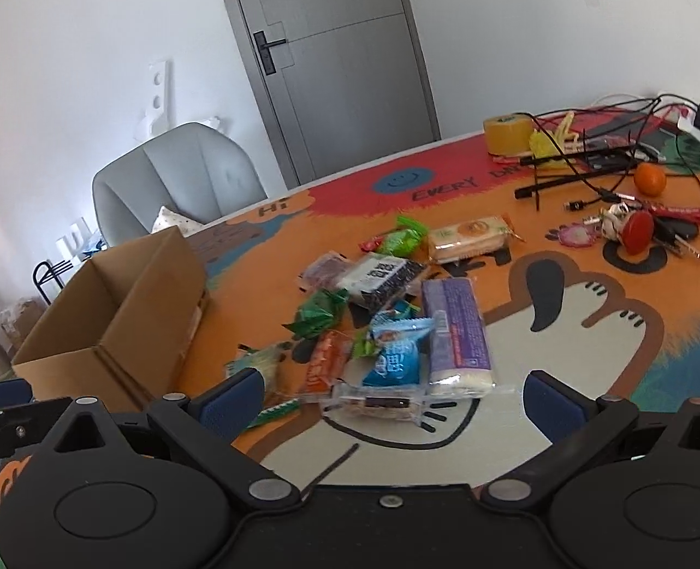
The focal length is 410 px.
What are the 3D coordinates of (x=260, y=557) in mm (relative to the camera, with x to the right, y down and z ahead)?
(-13, 36, 44)

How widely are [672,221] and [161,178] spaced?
1166 millimetres

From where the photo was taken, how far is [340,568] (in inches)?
1.68

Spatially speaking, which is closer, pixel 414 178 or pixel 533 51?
pixel 414 178

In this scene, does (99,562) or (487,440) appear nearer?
(99,562)

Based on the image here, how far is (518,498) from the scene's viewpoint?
0.053 meters

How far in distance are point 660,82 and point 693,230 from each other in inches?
20.25

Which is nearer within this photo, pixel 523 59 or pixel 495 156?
pixel 495 156

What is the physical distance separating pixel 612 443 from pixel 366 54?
7.132 feet

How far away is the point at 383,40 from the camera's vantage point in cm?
184.0

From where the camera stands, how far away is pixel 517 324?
0.310 metres

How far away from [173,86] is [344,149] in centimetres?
99.2

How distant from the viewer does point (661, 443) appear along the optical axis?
5.7 cm

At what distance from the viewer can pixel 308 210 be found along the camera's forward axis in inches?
24.64

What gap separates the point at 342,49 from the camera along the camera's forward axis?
1.834 meters

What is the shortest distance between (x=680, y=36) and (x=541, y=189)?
1.621 ft

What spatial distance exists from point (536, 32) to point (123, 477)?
126.0 cm

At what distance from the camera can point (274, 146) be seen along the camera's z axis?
203.8 centimetres

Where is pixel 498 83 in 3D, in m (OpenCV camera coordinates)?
(0.517, -0.718, 1.259)

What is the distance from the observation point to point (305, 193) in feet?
2.270

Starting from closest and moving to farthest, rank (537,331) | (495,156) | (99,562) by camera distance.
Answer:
1. (99,562)
2. (537,331)
3. (495,156)

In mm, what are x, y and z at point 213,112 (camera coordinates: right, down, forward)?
(-720, -869, 1885)

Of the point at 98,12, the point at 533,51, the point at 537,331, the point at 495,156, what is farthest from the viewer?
the point at 98,12
